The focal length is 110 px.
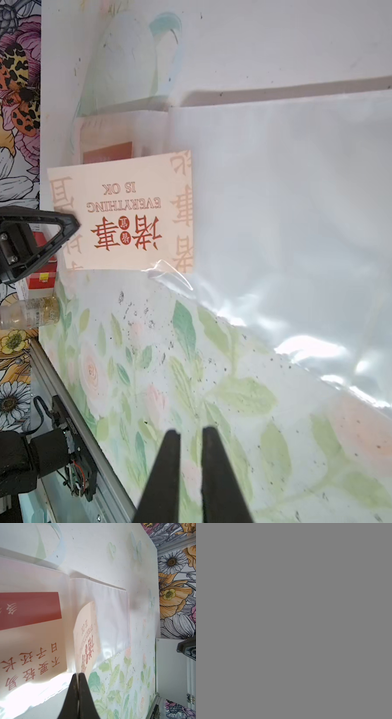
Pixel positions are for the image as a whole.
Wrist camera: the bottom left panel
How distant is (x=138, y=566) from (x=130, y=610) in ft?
0.566

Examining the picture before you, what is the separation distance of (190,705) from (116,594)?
551 millimetres

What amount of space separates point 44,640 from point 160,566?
0.816 metres

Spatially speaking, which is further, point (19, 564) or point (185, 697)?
point (185, 697)

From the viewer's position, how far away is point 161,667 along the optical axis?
586 millimetres

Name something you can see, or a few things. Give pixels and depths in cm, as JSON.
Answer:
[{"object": "silver case", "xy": [170, 667], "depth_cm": 56.5}, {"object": "cream card", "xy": [9, 658], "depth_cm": 9.2}]

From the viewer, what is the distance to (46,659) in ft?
0.398

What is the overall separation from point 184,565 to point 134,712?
71.0 cm

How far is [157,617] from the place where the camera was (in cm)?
66.3

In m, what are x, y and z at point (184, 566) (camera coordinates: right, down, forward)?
(0.454, -0.276, 0.676)

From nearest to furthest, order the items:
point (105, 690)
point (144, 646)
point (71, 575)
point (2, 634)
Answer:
1. point (2, 634)
2. point (71, 575)
3. point (105, 690)
4. point (144, 646)

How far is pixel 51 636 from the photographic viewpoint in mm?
125

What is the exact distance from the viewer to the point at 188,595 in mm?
679

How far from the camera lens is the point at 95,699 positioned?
221mm

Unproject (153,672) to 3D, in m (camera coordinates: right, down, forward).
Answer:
(0.247, 0.218, 0.569)

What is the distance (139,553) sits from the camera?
446mm

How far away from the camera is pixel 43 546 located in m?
0.134

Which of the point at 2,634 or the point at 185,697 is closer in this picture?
the point at 2,634
